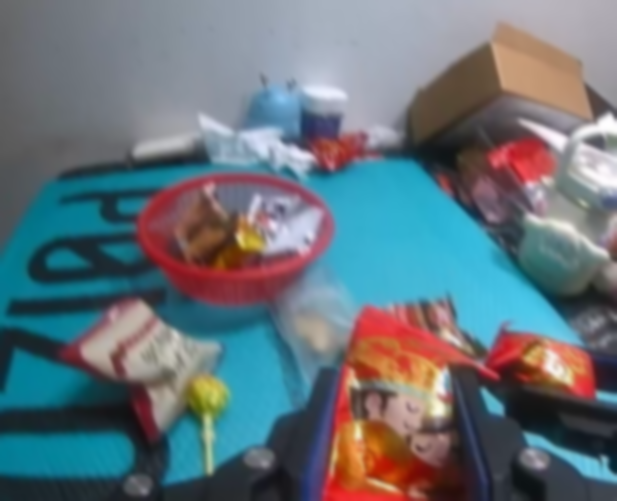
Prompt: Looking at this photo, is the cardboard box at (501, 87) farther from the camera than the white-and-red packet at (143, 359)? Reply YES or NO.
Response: YES

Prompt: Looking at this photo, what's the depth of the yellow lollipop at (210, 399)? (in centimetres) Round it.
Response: 25 centimeters

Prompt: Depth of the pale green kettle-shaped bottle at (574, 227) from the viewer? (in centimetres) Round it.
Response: 35 centimeters

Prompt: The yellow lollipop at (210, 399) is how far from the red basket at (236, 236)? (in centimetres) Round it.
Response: 14 centimeters

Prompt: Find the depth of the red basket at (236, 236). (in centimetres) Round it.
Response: 34 centimeters

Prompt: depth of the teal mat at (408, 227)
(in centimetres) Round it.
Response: 47 centimeters

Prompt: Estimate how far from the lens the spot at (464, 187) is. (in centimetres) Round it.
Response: 57 centimeters

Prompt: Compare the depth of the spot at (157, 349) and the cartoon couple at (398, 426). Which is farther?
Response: the spot at (157, 349)

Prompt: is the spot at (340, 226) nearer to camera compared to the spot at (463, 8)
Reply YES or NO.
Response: YES

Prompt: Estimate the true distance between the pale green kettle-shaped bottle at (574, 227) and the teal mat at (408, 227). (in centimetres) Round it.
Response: 19 centimeters

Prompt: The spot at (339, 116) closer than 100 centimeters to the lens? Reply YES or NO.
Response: YES

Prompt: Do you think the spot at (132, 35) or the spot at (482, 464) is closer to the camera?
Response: the spot at (482, 464)

